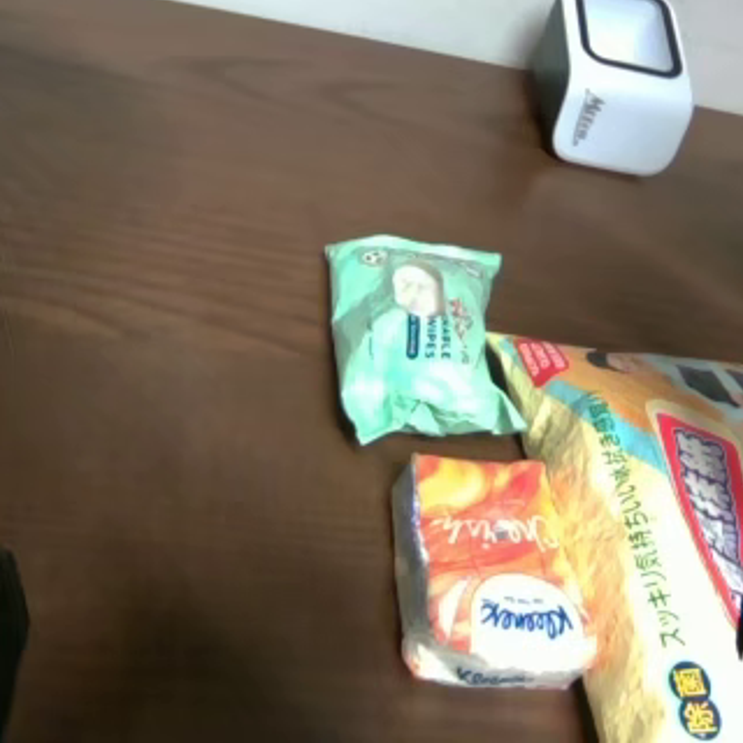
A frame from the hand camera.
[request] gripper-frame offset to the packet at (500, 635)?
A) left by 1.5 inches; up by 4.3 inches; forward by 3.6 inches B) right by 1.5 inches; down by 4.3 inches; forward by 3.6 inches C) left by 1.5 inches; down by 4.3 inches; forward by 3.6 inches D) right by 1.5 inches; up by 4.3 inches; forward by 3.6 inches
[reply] B)
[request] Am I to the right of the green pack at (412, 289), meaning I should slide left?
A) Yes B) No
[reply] B)
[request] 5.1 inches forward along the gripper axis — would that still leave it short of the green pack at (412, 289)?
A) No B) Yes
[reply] B)
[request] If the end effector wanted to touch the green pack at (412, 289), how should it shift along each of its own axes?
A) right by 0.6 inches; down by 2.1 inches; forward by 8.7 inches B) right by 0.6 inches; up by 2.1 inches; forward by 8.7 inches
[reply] A)
